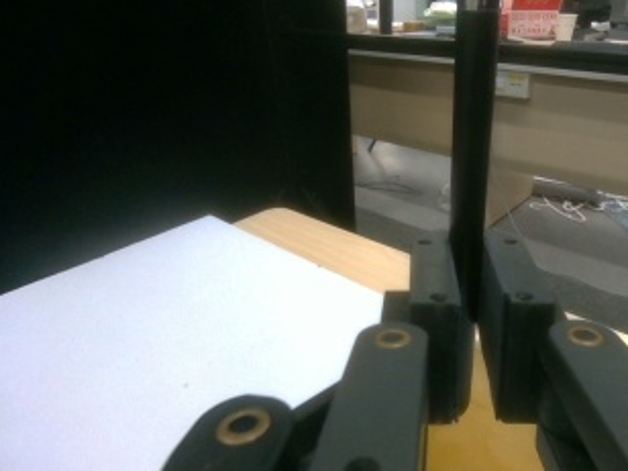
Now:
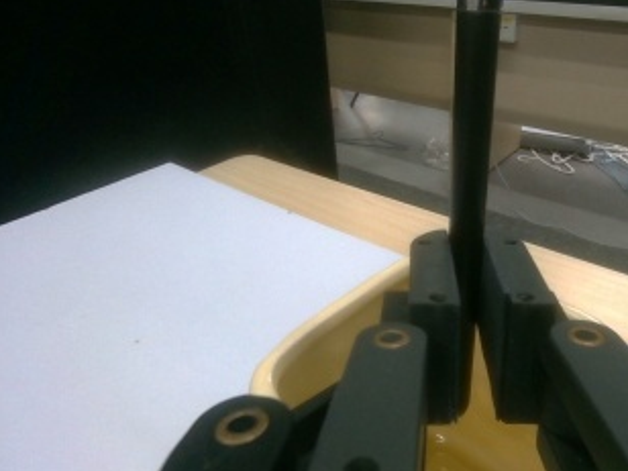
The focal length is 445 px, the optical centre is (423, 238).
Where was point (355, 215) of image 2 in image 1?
[378, 269]
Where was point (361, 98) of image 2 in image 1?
[379, 144]
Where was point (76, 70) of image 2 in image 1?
[124, 123]
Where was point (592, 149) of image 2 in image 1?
[603, 198]
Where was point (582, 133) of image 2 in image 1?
[591, 184]
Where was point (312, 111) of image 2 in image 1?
[334, 159]
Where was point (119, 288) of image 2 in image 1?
[168, 334]
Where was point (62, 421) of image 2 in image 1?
[123, 456]
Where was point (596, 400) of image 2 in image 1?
on the gripper
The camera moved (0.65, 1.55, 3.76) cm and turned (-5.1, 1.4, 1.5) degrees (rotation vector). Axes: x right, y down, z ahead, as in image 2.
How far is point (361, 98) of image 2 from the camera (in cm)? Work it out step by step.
In image 1: (379, 144)
Lens distortion: small
With the camera's turn undone = (379, 144) rotated by (5.1, -1.4, -1.5) degrees = (364, 103)
Parallax in y = 103 − 98 = 5 px, too small to triangulate
Estimated depth ≈ 263.4 cm
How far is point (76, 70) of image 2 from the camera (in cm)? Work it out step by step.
In image 1: (124, 123)
Lens distortion: small
With the camera's turn undone = (124, 123) rotated by (5.1, -1.4, -1.5) degrees = (96, 86)
Parallax in x = 96 − 76 = 20 px
Pixels from centre = 96 − 423 = -327 px
Depth = (focal length × move right − pixels from centre × move ahead) ÷ parallax = (445 × 0.65 − (-327) × 3.76) ÷ 20 = (289.25 − (-1229.52)) ÷ 20 = 1518.77 ÷ 20 = 75.9 cm
